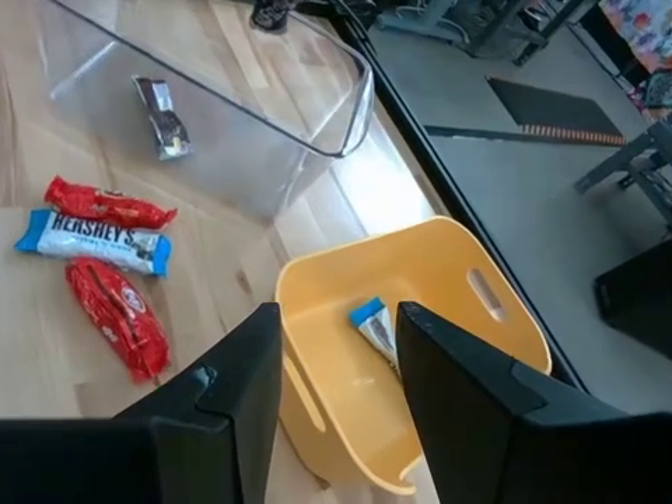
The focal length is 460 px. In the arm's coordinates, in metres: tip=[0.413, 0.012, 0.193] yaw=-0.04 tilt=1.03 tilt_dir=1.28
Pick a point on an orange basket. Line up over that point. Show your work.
Orange basket: pixel (426, 265)
Spot straight below the gripper: (187, 471)
Error right in the picture ≈ 0.175 m
Error up in the picture ≈ 0.172 m
Picture right, in the arm's axes = (cos(yaw), sin(yaw)) = (cos(-0.04), sin(-0.04)) = (0.999, -0.040)
Picture up, in the arm's axes = (-sin(yaw), cos(yaw)) = (0.040, 0.999)
Move = error right · picture right + error up · picture up = 0.175 · (0.999, -0.040) + 0.172 · (0.040, 0.999) = (0.182, 0.165) m
Goal = tip + move = (0.413, 0.012) + (0.182, 0.165) = (0.595, 0.177) m
Length of the move = √(0.182² + 0.165²) = 0.246 m
Lined up already (within 0.02 m)? 0.246 ≥ 0.02, so no
